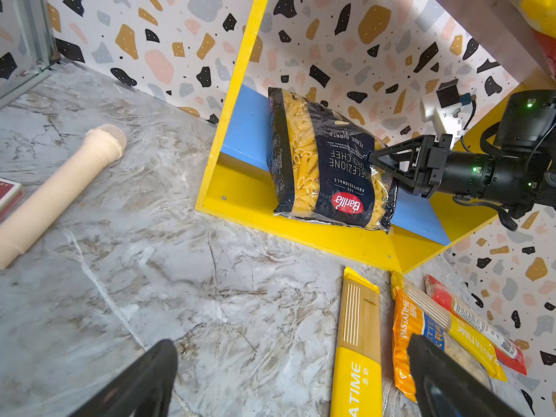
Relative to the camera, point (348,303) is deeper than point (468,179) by 13 cm.
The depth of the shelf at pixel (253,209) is 47 cm.
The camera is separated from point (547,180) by 24 cm.
